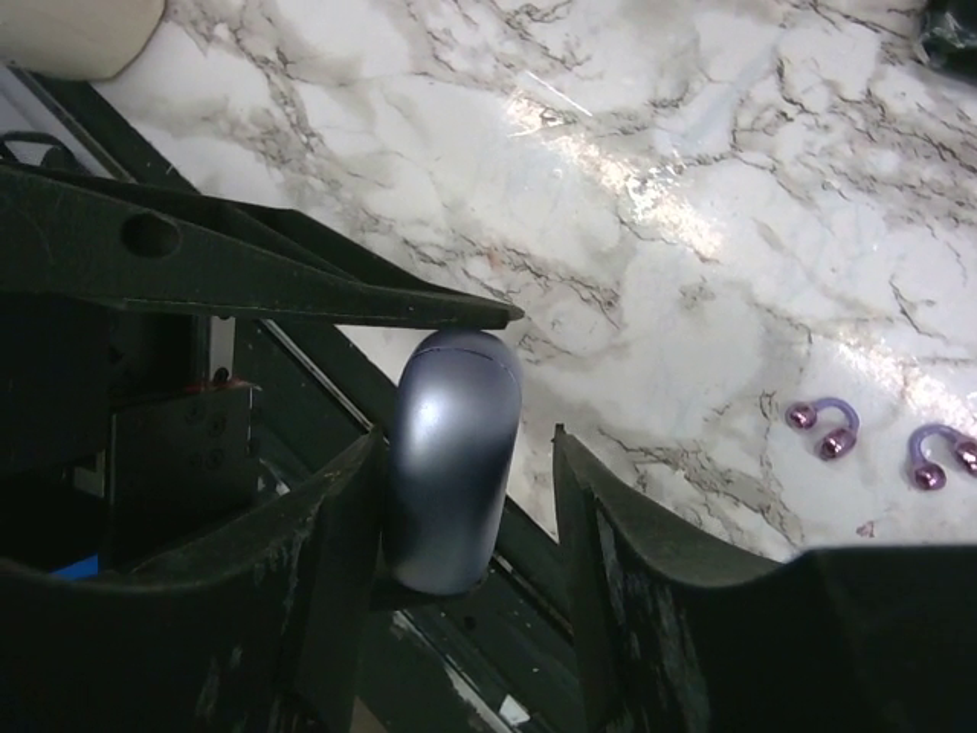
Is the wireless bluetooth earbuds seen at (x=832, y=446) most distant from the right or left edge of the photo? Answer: Left
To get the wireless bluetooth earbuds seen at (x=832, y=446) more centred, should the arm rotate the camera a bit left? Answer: No
